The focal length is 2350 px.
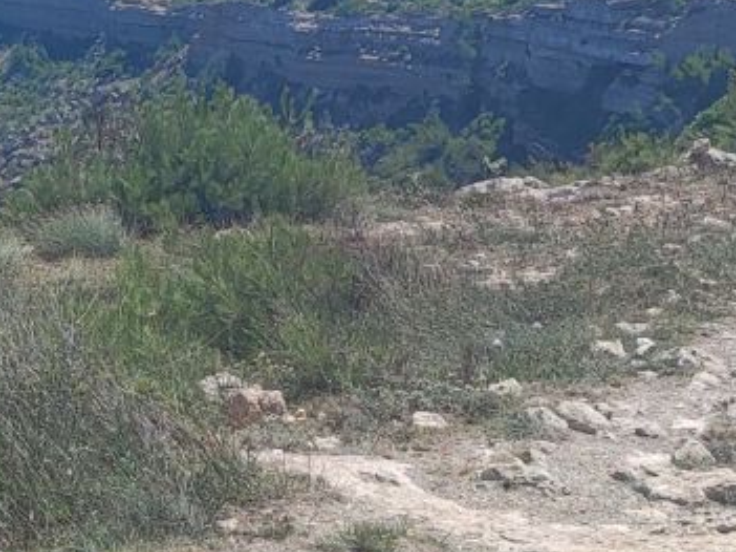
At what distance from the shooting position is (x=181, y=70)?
5260cm

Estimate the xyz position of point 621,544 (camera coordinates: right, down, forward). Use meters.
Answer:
(0.67, 0.73, 6.60)

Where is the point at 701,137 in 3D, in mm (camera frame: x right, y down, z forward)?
(2774, -1179, 20576)

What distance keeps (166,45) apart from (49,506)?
48.2 m

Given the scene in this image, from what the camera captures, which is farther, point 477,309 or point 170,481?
point 477,309

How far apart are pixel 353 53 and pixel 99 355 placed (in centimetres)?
3995

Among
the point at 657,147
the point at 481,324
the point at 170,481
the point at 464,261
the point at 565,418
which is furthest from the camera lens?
the point at 657,147

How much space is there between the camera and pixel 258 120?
15.1 metres

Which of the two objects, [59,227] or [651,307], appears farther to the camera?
[59,227]

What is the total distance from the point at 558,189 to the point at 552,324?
5.18m

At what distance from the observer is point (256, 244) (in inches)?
393

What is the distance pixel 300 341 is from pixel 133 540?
2513 millimetres

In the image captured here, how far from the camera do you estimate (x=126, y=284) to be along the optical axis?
32.5ft

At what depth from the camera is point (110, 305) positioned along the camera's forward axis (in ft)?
31.2

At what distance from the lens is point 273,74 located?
49553 mm

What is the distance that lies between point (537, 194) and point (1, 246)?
3.71 meters

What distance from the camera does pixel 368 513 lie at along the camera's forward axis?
679cm

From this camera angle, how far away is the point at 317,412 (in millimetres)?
8279

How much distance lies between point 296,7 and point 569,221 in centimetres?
3924

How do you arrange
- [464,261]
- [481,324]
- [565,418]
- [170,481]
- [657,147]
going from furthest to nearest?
[657,147], [464,261], [481,324], [565,418], [170,481]

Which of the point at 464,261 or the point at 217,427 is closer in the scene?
the point at 217,427

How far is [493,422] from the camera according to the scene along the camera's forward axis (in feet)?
26.6

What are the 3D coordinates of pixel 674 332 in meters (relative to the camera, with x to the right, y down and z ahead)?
(1.19, 0.22, 9.66)
